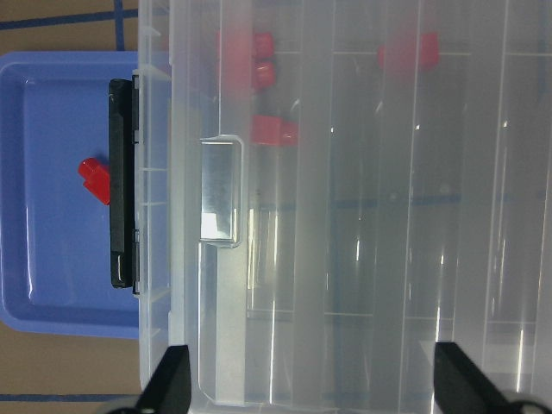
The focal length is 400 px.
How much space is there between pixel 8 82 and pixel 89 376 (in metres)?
0.368

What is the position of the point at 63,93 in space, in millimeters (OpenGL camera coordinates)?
(-255, 137, -474)

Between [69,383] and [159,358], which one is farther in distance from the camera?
[69,383]

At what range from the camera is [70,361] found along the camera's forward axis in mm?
505

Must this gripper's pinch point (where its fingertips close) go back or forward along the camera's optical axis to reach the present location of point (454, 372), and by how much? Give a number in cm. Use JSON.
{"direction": "back", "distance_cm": 3.4}

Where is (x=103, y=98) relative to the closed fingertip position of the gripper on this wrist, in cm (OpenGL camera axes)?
(-21.8, 18.7, -31.1)

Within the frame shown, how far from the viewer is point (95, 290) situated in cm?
49.2

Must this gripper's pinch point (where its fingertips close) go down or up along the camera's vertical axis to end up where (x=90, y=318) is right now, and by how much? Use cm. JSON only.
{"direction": "down", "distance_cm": 7.7}

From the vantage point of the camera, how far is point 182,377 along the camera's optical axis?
5.31 inches

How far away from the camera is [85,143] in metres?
0.477

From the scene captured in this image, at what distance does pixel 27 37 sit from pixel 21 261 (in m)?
0.268

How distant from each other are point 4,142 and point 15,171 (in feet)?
0.114

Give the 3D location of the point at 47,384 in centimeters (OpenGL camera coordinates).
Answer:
(-29.7, -22.5, -51.1)

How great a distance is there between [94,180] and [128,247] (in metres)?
0.159

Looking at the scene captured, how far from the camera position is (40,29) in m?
0.468

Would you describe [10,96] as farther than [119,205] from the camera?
Yes

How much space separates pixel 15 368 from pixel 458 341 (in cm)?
53.1

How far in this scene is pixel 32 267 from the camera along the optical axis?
49.5cm

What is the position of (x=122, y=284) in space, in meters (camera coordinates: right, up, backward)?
(-0.133, -0.065, -0.343)

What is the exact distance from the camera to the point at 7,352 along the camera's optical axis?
50.9 centimetres

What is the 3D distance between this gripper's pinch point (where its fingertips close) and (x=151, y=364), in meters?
0.199

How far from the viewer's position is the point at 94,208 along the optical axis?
19.02 inches

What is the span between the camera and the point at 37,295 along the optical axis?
0.499 m

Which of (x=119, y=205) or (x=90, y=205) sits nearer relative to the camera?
(x=119, y=205)

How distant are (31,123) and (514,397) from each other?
21.91 inches
